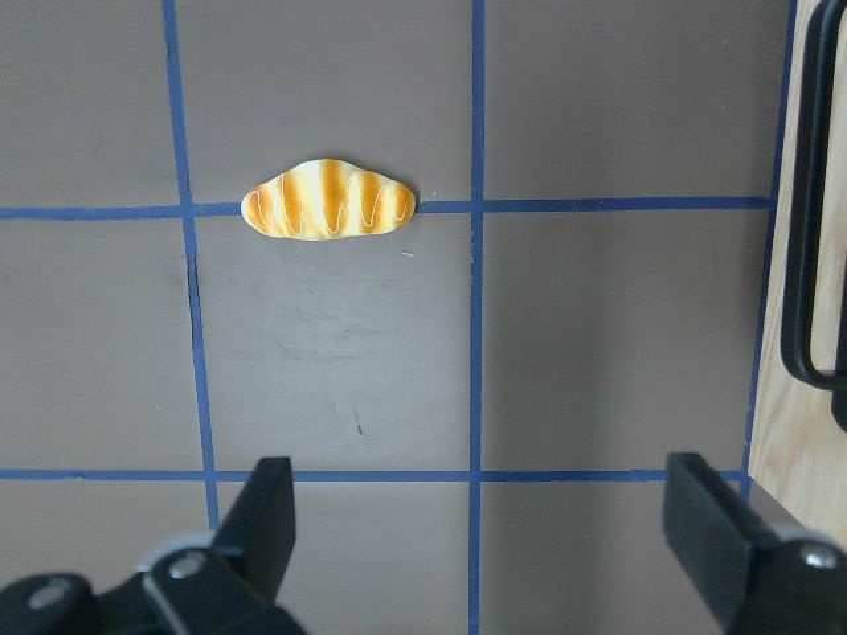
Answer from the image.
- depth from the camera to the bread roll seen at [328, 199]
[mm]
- 473 mm
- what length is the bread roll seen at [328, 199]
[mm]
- 135 mm
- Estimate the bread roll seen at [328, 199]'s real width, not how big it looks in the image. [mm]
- 62 mm
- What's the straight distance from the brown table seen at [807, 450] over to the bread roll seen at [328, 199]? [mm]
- 394 mm
